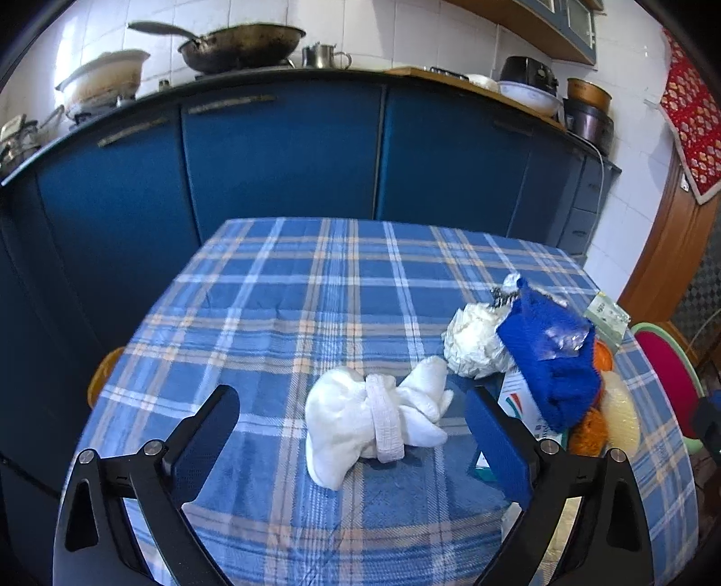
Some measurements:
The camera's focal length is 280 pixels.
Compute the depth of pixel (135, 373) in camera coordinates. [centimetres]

Depth: 16.9 centimetres.

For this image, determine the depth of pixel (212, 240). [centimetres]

Estimated at 33.4 centimetres.

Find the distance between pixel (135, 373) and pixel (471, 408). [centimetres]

23.5 centimetres

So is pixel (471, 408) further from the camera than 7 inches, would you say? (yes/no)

no

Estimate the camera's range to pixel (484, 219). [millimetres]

It's 689 millimetres away.

